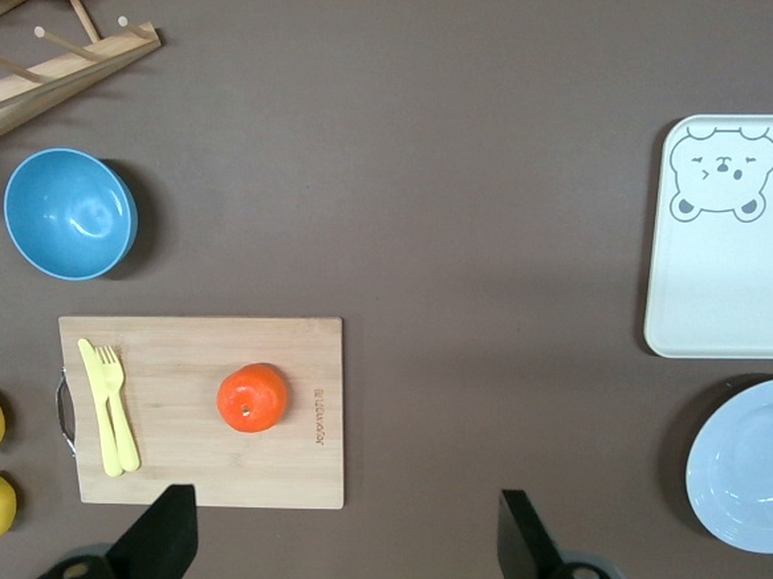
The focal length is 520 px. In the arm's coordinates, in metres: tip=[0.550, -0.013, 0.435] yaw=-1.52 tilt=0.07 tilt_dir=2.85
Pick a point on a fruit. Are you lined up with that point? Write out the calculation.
Fruit: at (253, 394)
Spot straight below the gripper: (381, 319)
Offset right in the picture ≈ -0.134 m
Offset up in the picture ≈ -0.069 m
Picture right, in the arm's axes = (cos(yaw), sin(yaw)) = (cos(-1.52), sin(-1.52)) = (0.051, -0.999)
Picture up, in the arm's axes = (-sin(yaw), cos(yaw)) = (0.999, 0.051)
Move = offset right × picture right + offset up × picture up = -0.134 × (0.051, -0.999) + (-0.069) × (0.999, 0.051) = (-0.076, 0.130) m
Goal = tip + move = (0.550, -0.013) + (-0.076, 0.130) = (0.474, 0.117) m
Length of the move = √((-0.076)² + 0.130²) = 0.151 m
Lined up (within 0.02 m)? 0.151 ≥ 0.02, so no
